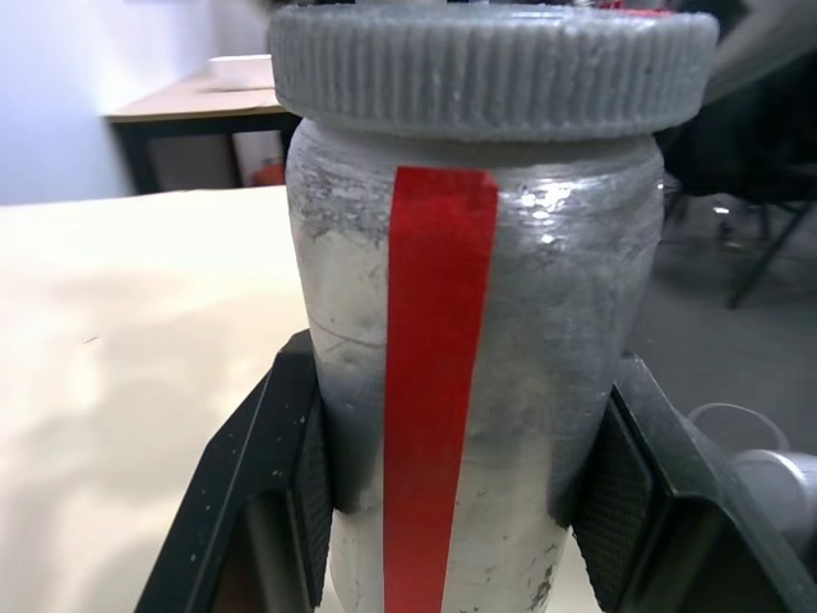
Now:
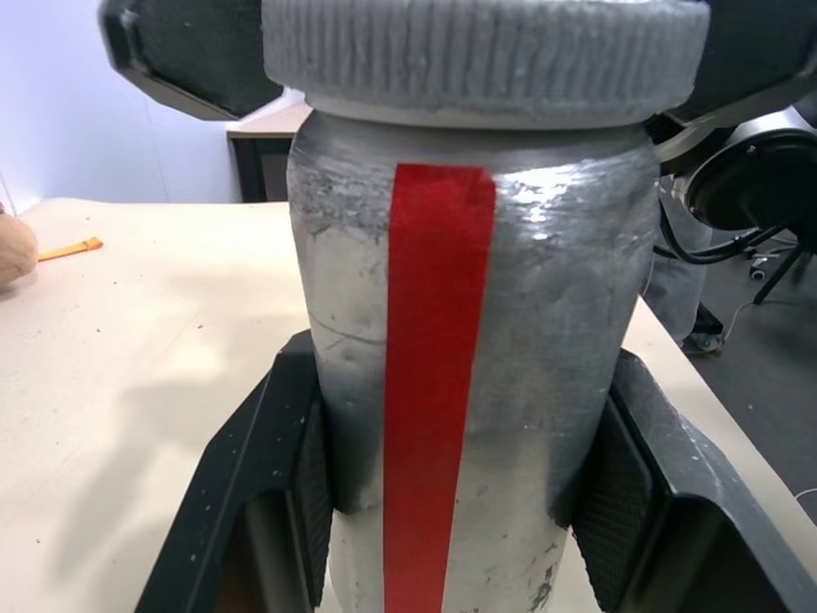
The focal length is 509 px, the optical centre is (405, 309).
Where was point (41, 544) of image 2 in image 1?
out of view
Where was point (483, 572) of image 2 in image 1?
moved
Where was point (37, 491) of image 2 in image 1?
out of view
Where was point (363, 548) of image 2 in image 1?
on the gripper
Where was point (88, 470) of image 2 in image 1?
out of view
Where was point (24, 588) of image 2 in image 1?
out of view
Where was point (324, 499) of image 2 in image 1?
on the gripper
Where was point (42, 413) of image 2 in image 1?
out of view
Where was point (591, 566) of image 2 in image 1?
on the gripper
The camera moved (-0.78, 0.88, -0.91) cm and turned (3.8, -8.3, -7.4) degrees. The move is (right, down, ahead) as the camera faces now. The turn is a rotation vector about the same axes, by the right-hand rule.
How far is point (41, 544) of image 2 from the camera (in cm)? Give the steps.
In image 1: out of view, so can't triangulate
Depth ≈ 25.6 cm
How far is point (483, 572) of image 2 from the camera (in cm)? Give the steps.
In image 1: it moved, so can't triangulate
Depth ≈ 7.5 cm
